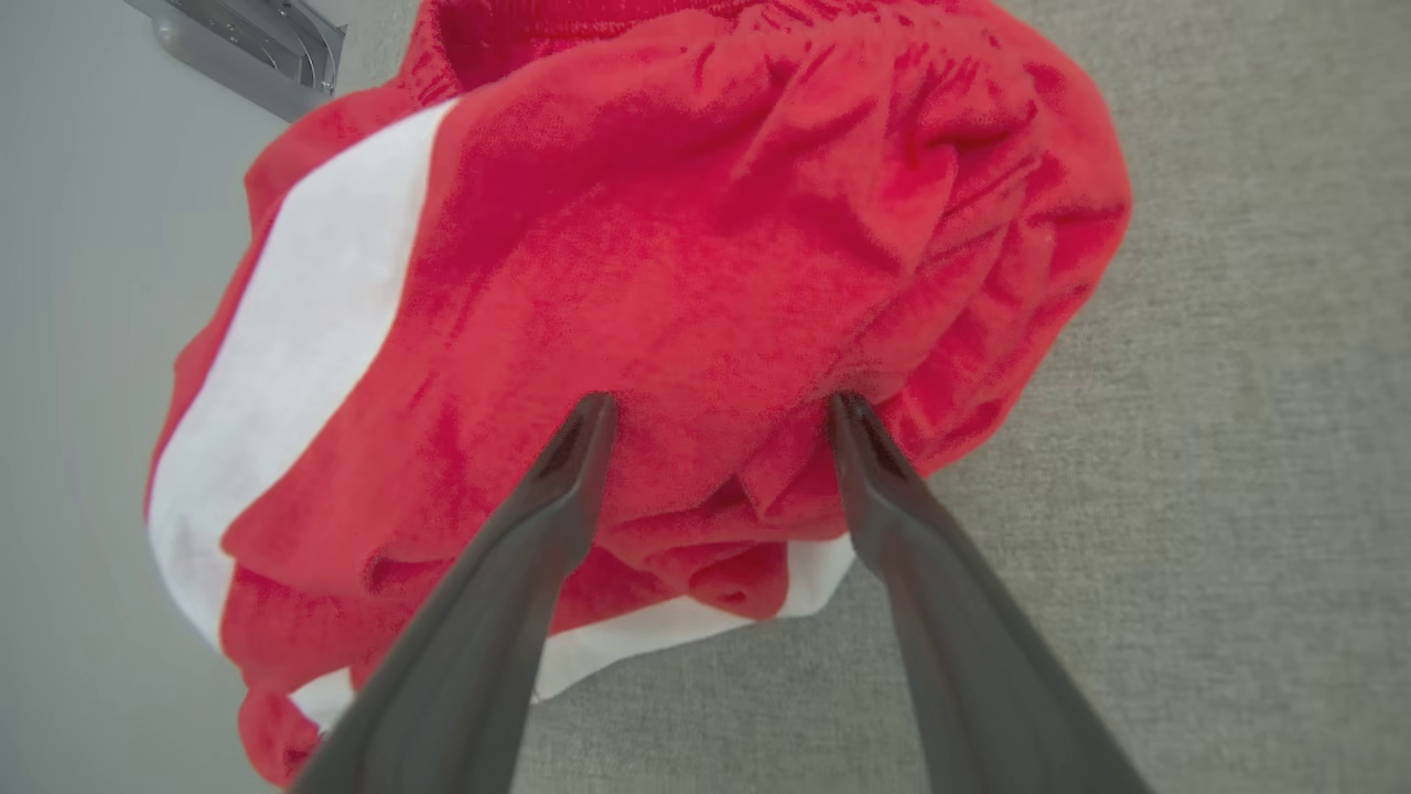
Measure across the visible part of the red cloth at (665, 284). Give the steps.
Physical span ≈ 20.2 cm
Edges: (155, 461), (1112, 131)
Apparent span = √((1112 - 155)² + (461 - 131)²) = 1012 px
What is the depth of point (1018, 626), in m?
0.06
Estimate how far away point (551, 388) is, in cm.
10.0
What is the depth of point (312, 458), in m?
0.10
